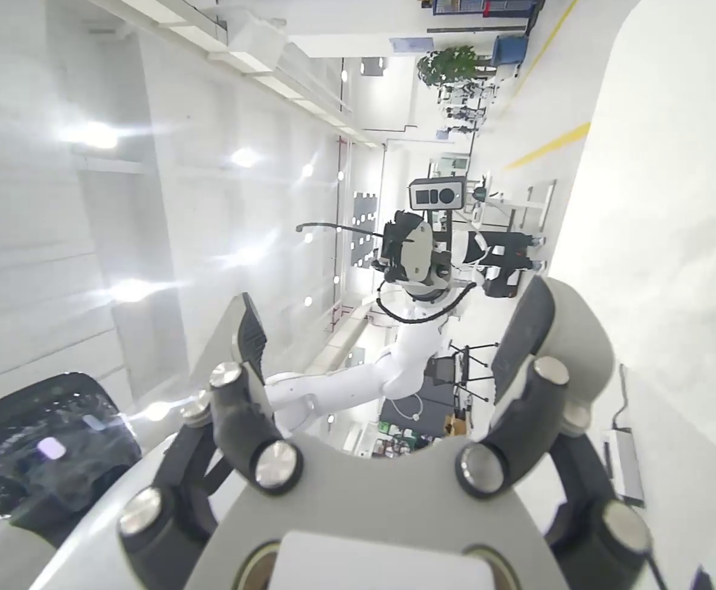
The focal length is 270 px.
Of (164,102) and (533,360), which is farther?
(164,102)

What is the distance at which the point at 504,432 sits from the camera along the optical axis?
70 mm

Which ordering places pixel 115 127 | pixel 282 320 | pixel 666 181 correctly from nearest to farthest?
pixel 666 181 < pixel 115 127 < pixel 282 320

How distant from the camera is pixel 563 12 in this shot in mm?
2538

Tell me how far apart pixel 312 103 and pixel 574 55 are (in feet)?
14.46

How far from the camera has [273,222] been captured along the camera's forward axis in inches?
213.42

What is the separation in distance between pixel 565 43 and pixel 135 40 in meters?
4.64

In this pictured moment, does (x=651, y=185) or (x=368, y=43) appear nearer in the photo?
(x=651, y=185)

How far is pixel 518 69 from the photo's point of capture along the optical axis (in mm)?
3990

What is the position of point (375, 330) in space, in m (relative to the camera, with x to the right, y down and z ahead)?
(0.552, 0.941, 7.692)

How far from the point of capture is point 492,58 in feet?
13.21

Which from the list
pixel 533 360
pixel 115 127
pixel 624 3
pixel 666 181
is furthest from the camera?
pixel 115 127

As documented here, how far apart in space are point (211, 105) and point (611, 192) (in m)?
5.19

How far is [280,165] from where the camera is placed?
527.8 cm

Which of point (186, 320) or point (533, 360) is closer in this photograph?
point (533, 360)

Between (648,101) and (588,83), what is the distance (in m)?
2.52

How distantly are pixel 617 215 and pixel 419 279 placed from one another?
0.31 m

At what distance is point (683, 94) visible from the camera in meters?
0.25

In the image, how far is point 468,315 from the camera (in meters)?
4.76

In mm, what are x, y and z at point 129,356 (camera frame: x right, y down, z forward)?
(-2980, 782, 3934)

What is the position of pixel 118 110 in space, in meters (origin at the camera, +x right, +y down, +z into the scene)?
(-2.715, -2.127, 3.188)

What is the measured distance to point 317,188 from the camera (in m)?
6.37

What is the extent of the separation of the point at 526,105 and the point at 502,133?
3.637ft
